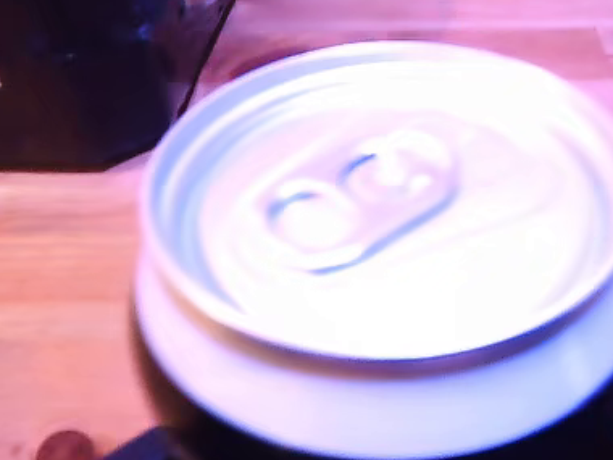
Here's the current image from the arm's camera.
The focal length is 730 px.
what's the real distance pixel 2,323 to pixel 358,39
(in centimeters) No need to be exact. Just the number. 20
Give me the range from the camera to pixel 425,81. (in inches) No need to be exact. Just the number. 4
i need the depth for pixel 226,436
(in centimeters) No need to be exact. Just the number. 8
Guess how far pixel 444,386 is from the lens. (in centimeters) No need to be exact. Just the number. 7
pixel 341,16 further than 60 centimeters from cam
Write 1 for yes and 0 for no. 0
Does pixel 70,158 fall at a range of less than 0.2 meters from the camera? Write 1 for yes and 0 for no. 0
